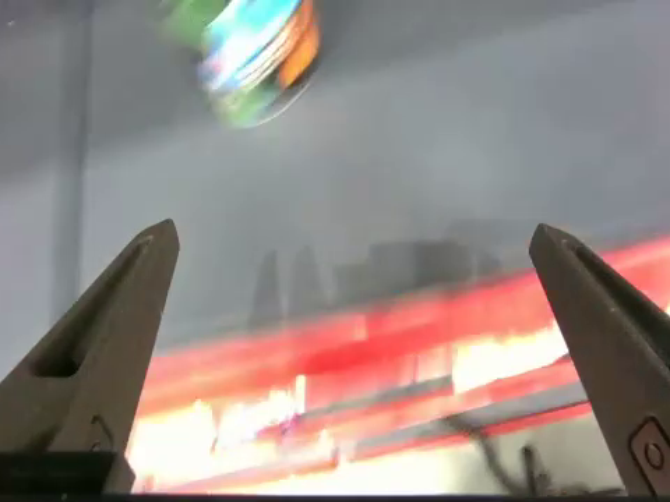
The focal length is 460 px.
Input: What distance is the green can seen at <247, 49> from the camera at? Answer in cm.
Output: 23.6cm
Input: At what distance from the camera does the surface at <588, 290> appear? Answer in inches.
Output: 4.1in
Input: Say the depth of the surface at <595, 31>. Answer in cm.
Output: 25.3cm
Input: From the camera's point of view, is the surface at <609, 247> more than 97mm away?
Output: yes
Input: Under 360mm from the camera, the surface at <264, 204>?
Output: yes
